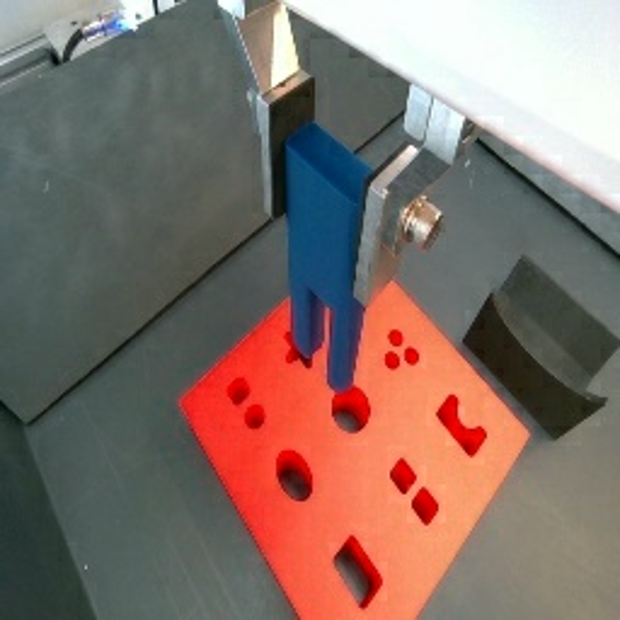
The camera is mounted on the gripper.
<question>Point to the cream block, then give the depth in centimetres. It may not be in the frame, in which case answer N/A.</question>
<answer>N/A</answer>
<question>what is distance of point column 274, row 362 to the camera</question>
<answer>around 36.7 cm</answer>
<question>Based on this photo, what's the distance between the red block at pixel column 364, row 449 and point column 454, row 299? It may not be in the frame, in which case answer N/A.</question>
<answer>around 20.8 cm</answer>
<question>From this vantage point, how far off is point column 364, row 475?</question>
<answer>around 32.5 cm</answer>
